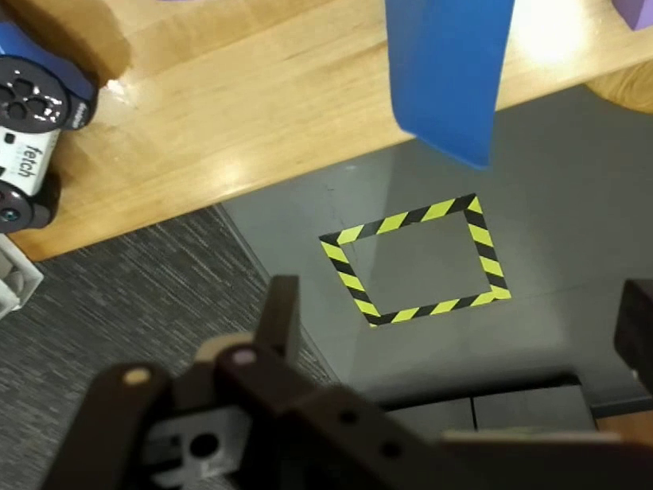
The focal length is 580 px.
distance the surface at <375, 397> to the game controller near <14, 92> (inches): 86.4
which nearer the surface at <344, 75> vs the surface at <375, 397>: surface at <344, 75>
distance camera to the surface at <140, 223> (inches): 16.8
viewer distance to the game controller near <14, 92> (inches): 12.1
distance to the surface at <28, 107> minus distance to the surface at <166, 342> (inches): -73.0
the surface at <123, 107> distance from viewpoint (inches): 14.3
